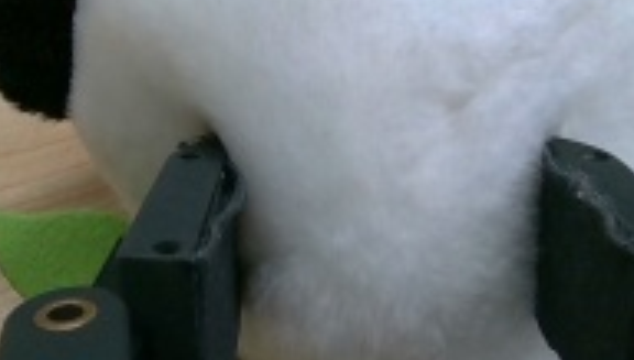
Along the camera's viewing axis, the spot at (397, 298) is 10.9 cm out.
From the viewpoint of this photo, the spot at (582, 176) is 8.6 cm away.
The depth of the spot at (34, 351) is 6.5 cm.
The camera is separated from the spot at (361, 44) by 9.9 cm.
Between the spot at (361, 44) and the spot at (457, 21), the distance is 1.4 cm.
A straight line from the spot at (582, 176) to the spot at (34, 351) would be 6.3 cm long.
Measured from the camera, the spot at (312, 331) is 10.4 cm away.
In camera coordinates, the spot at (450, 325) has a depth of 9.8 cm.
